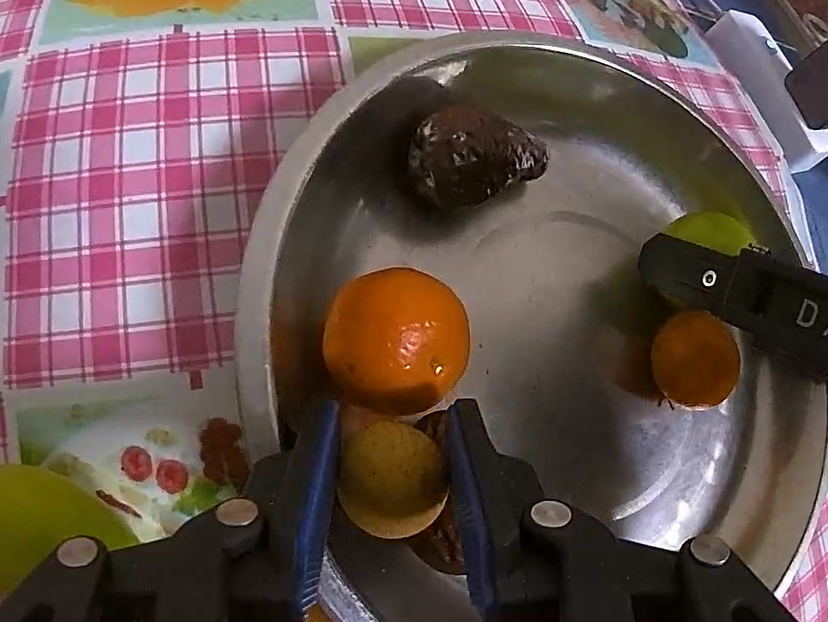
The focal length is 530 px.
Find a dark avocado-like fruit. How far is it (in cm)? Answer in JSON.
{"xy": [475, 168], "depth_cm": 16.4}
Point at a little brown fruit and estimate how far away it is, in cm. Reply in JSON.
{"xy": [392, 476], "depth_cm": 10.7}
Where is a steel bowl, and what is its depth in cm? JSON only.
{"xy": [292, 197], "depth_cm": 13.5}
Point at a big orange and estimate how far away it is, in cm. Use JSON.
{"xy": [397, 341], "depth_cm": 12.8}
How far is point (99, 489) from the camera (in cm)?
12.6
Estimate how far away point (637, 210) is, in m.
0.208
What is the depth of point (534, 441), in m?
0.163
